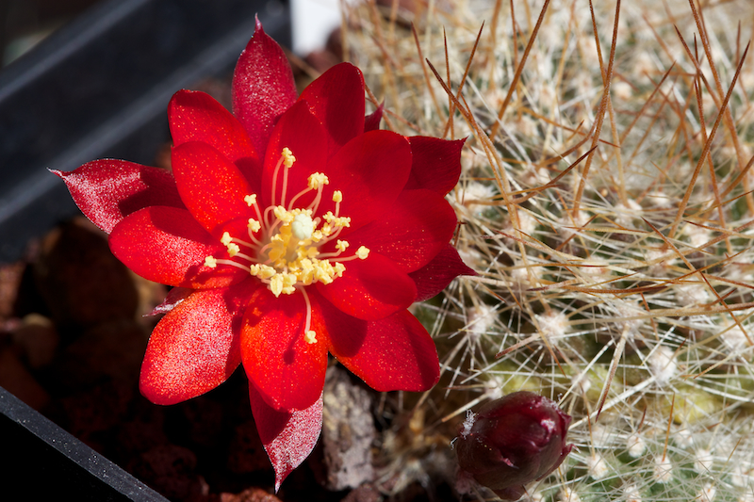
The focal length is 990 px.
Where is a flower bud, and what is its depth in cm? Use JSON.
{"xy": [513, 443], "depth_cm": 7.7}
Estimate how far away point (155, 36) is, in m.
0.132
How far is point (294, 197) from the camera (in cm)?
8.7
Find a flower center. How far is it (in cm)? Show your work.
Position in the image: (291, 240)
Edges: (289, 150), (304, 338)
Span in pixels = √((304 − 289)² + (338 − 150)²) = 189 px
Actual span ≈ 1.7 cm
Distance = focal length × actual span ÷ span in pixels = 990 × 1.7 ÷ 189 = 8.9 cm
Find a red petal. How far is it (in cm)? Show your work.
Position in the image: (262, 87)
Edges: (258, 20), (258, 152)
Span in pixels = 152 − 20 = 132 px
Actual span ≈ 1.1 cm
Distance = focal length × actual span ÷ span in pixels = 990 × 1.1 ÷ 132 = 8.2 cm
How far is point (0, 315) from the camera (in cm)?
12.2
